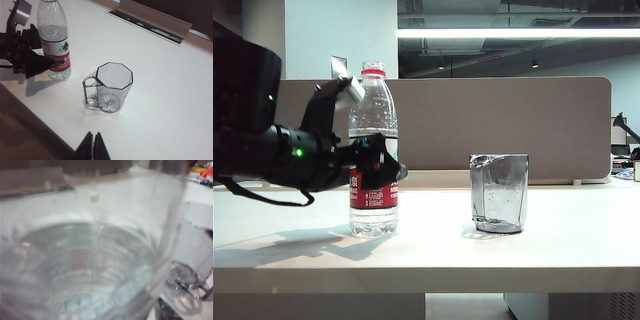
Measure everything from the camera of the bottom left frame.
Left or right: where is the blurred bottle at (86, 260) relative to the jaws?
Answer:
left
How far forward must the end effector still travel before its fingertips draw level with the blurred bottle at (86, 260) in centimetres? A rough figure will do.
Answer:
14
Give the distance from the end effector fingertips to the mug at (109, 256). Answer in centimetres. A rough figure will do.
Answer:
17
